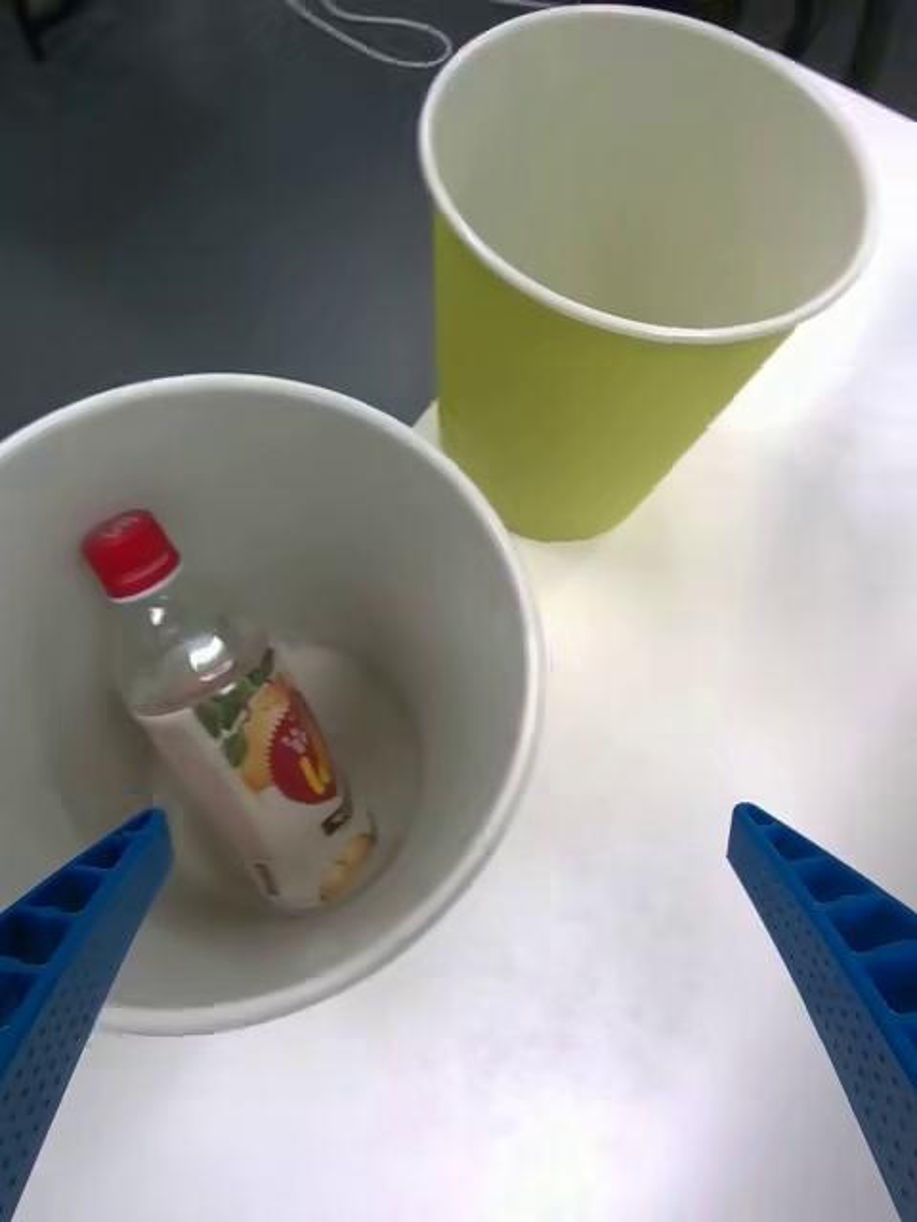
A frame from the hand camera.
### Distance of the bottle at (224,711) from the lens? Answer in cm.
30.9 cm.

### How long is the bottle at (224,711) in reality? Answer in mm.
207 mm.

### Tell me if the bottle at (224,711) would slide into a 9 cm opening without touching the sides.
Yep.

